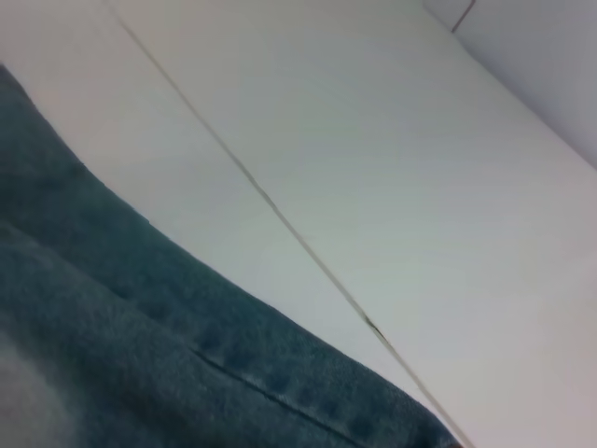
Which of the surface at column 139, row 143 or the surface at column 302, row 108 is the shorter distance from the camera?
the surface at column 139, row 143
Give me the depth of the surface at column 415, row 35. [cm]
78.5 centimetres
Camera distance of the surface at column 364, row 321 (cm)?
34.1 centimetres
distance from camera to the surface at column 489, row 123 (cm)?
68.4 centimetres
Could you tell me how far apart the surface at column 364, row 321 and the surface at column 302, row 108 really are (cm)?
22.2 centimetres
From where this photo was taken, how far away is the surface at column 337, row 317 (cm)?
33.1 centimetres
